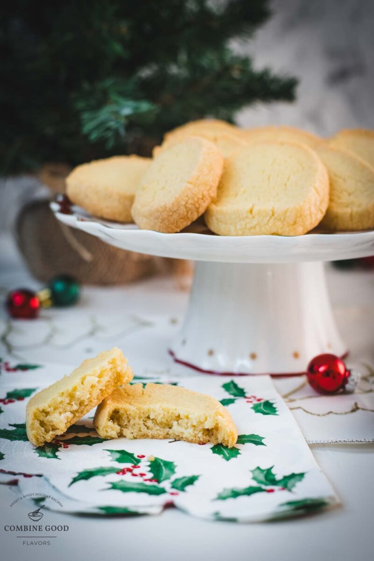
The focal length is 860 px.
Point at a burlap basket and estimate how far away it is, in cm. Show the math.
Location: (74, 250)
Opposite edges: (16, 229), (149, 275)
Span in the image = sqrt((149 - 16)^2 + (275 - 229)^2) = 141 px
True span: about 9.0 cm
Distance = focal length * true span / span in the image = 860 * 9.0 / 141 = 54.9 cm
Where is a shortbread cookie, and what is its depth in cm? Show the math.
Location: (164, 415)
Opposite edges: (97, 409), (233, 423)
Span in the image = sqrt((233 - 97)^2 + (423 - 409)^2) = 137 px
True span: about 5.2 cm
Distance = focal length * true span / span in the image = 860 * 5.2 / 137 = 32.6 cm
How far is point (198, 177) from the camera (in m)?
0.362
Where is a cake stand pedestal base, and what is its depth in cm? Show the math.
Location: (257, 319)
Opposite edges: (181, 328), (331, 310)
Span in the image = sqrt((331 - 181)^2 + (328 - 310)^2) = 151 px
True span: about 6.9 cm
Distance = focal length * true span / span in the image = 860 * 6.9 / 151 = 39.3 cm
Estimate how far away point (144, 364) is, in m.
0.410
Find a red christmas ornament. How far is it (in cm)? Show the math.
Location: (330, 375)
Opposite edges: (307, 367), (357, 382)
Span in the image = sqrt((357 - 307)^2 + (382 - 367)^2) = 52 px
True span: about 2.2 cm
Distance = focal length * true span / span in the image = 860 * 2.2 / 52 = 36.4 cm
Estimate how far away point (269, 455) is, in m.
0.317
